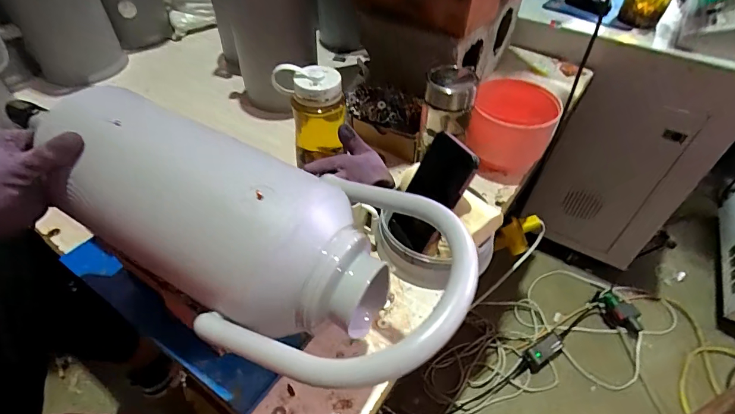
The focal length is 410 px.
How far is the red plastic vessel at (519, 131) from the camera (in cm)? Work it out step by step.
Edges: (527, 80), (498, 183)
True span ~ 17.6 cm
Span in pixels = sqrt((527 - 498)**2 + (183 - 80)**2) = 107 px
Depth = focal length * true span / span in pixels = 410 * 17.6 / 107 = 67.4 cm
